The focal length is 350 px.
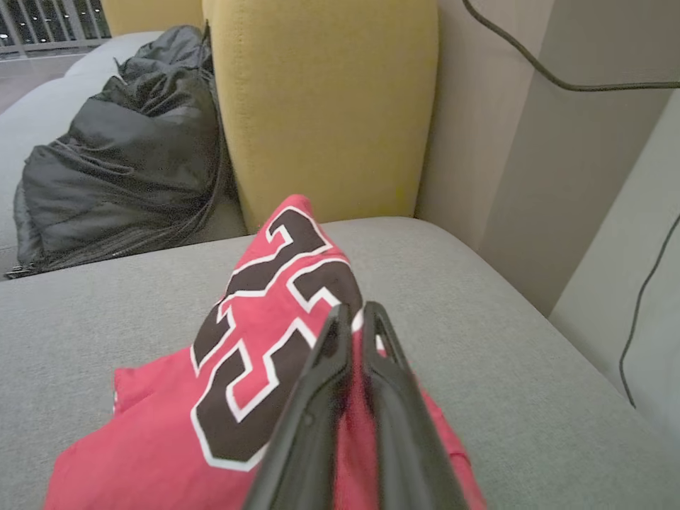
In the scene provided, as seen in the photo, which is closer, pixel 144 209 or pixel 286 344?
pixel 286 344

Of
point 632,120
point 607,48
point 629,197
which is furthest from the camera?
point 629,197

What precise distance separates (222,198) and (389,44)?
1.123 ft

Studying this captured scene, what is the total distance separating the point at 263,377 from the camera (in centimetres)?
11.7

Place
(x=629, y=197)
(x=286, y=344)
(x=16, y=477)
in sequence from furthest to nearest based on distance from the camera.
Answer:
(x=629, y=197) > (x=16, y=477) > (x=286, y=344)

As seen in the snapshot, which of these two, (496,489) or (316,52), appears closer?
(496,489)

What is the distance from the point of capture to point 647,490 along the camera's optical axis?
23.0 cm

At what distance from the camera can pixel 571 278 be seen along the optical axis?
0.63 meters

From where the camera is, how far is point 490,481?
0.762 ft

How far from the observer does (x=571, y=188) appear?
499mm

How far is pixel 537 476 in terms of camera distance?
9.30 inches

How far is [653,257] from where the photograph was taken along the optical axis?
0.49m

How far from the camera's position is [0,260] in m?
0.48

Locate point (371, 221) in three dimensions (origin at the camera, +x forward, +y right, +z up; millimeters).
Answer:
(506, 45, 48)

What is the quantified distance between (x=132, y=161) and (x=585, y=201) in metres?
0.67

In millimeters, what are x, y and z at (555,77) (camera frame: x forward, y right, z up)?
(397, 251, 207)

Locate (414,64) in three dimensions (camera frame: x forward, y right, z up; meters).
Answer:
(0.491, 0.105, 0.269)

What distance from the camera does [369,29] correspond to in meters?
0.45

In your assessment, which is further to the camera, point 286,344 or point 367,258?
point 367,258

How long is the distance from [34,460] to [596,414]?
0.41 m

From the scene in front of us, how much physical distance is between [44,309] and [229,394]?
0.32 m

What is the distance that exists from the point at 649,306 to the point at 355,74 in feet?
1.79

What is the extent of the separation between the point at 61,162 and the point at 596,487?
27.36 inches
